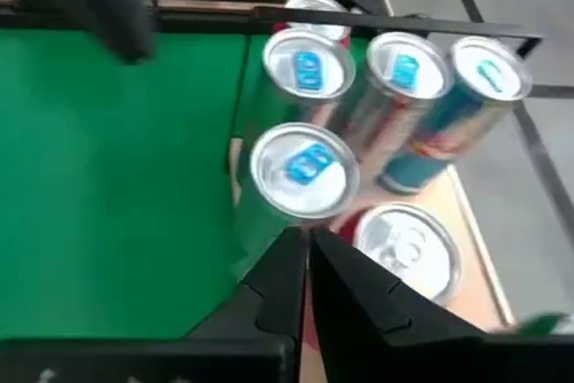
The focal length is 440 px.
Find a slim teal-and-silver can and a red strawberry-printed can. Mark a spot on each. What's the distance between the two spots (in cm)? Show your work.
Slim teal-and-silver can: pixel (307, 78), depth ~ 23.4 cm
Red strawberry-printed can: pixel (333, 32), depth ~ 25.7 cm
Difference in the image plane ~ 3.7 cm
Depth difference = 25.7 - 23.4 = 2.3 cm
Distance = sqrt(difference in the image plane**2 + depth difference**2) = sqrt(3.7**2 + 2.3**2) = 4.4 cm
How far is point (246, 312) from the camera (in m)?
0.07
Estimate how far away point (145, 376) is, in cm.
3.5
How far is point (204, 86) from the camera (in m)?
0.44
